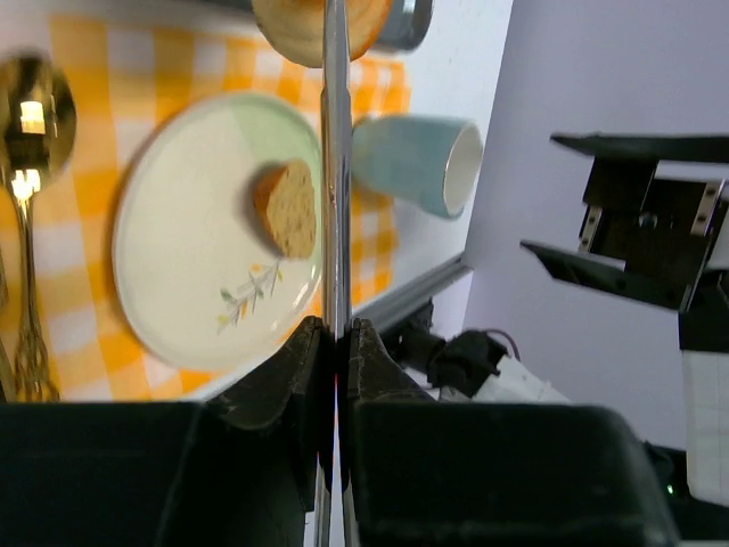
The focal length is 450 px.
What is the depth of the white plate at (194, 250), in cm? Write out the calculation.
Real size ~ 20.1 cm
Opposite edges: (216, 97), (216, 368)
Size in pixels = 368 - 97 = 271 px
Depth = focal length * real size / size in pixels = 450 * 20.1 / 271 = 33.4 cm
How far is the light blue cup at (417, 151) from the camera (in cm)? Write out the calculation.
Real size ~ 7.4 cm
Opposite edges: (413, 201), (420, 117)
Size in pixels = sqrt((420 - 413)**2 + (201 - 117)**2) = 84 px
Depth = focal length * real size / size in pixels = 450 * 7.4 / 84 = 39.6 cm
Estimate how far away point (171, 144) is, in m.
0.270
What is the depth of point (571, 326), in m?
0.814
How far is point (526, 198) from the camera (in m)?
0.795
